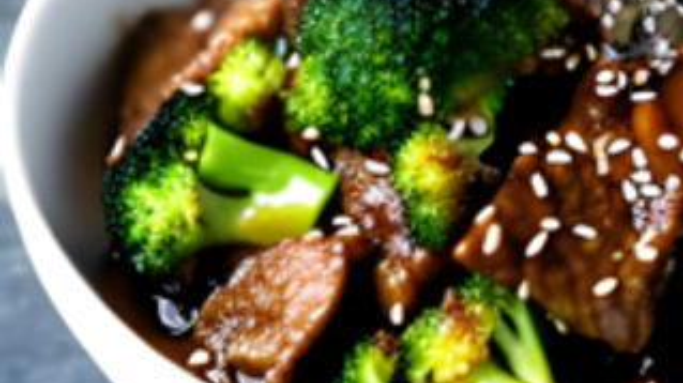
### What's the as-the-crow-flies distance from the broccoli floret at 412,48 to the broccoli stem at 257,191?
approximately 3.7cm

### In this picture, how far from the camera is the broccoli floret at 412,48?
approximately 35.0cm

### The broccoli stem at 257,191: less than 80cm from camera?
yep

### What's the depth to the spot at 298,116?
approximately 36.1cm

